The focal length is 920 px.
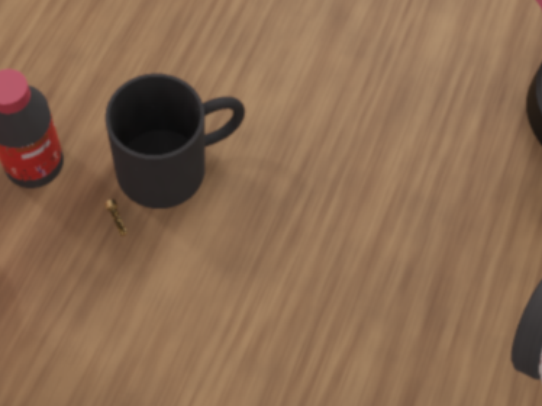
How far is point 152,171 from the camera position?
68.4cm

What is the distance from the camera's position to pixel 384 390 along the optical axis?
2.269ft

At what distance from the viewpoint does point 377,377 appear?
69.5 centimetres

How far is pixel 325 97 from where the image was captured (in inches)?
31.39

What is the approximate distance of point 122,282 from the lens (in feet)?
2.344

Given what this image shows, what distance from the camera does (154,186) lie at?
0.706 metres

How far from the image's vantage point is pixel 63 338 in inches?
27.26

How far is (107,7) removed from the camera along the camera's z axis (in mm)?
826
